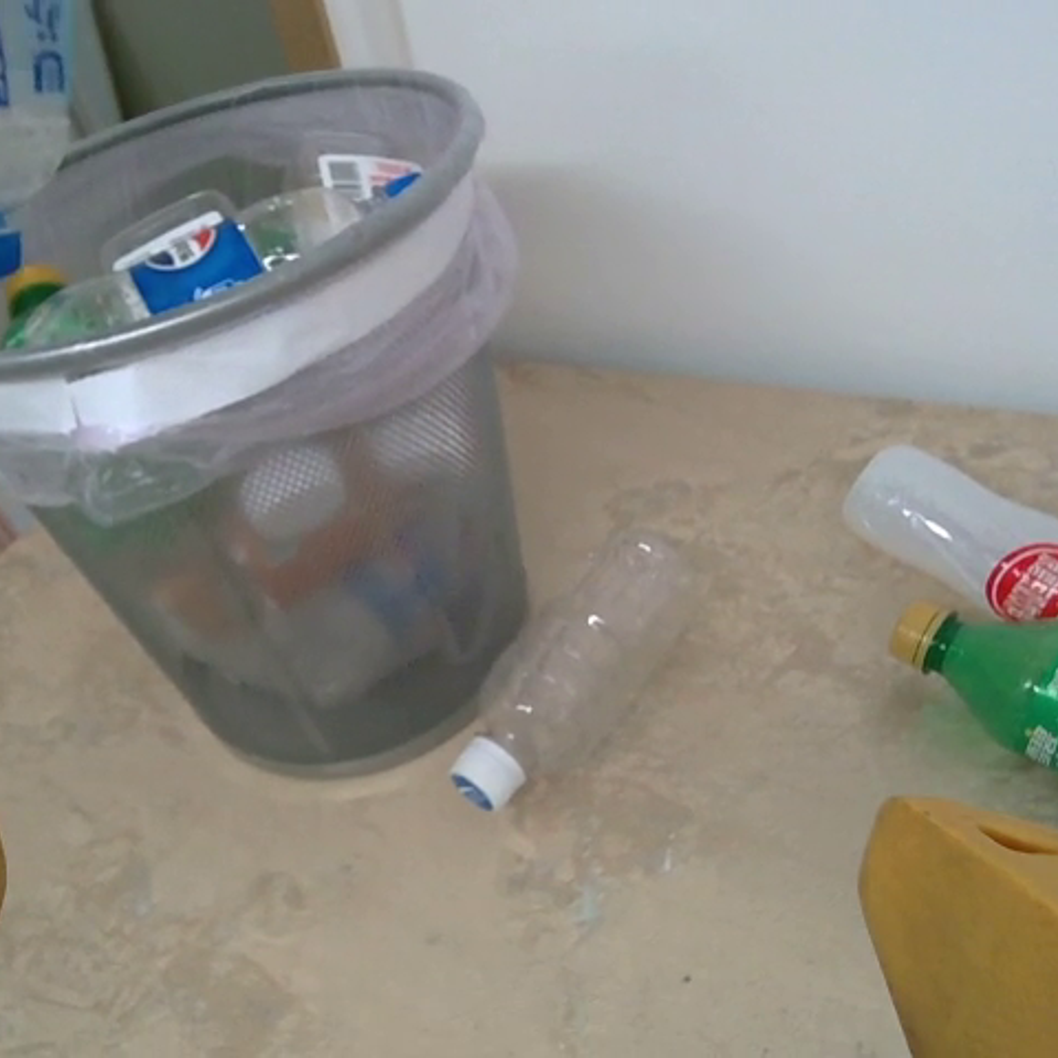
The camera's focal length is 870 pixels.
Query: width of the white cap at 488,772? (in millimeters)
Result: 31 mm
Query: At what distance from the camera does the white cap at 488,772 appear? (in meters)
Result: 0.397 m
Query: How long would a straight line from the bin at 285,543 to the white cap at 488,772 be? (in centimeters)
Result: 14.7 cm
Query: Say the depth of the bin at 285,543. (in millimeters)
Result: 339 mm
